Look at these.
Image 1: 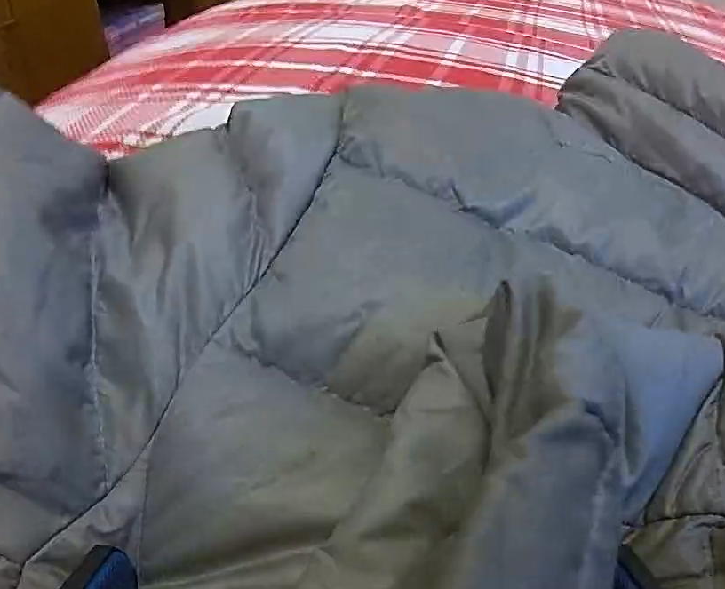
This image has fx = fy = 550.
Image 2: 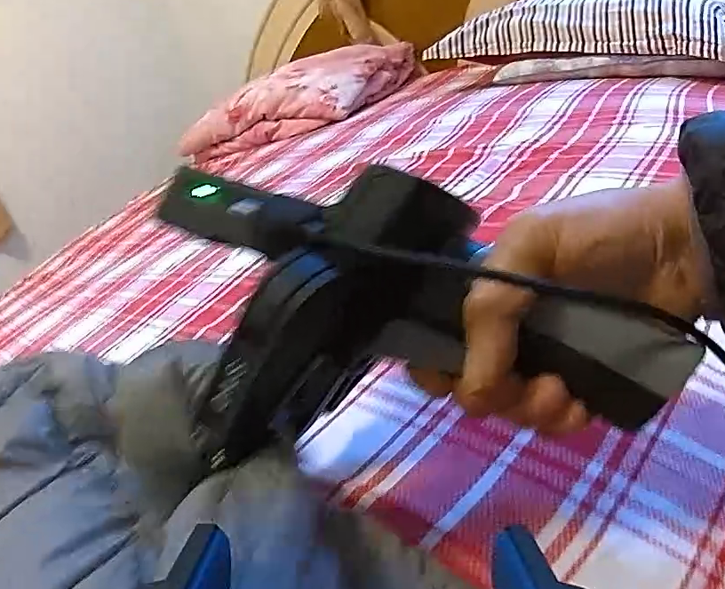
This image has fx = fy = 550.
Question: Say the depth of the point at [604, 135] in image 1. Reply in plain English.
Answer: About 193 mm.

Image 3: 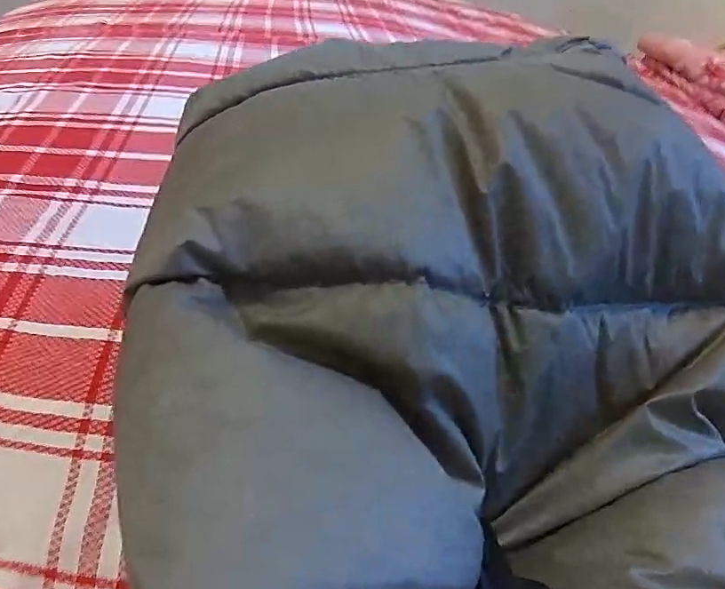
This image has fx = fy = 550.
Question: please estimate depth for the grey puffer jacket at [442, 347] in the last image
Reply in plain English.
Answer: Estimated at 102 mm.

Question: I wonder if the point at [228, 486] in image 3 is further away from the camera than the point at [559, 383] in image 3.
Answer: No.

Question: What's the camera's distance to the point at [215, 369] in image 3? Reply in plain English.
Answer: 94 mm.

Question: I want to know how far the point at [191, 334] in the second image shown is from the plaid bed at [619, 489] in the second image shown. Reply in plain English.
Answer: Estimated: 384 mm.

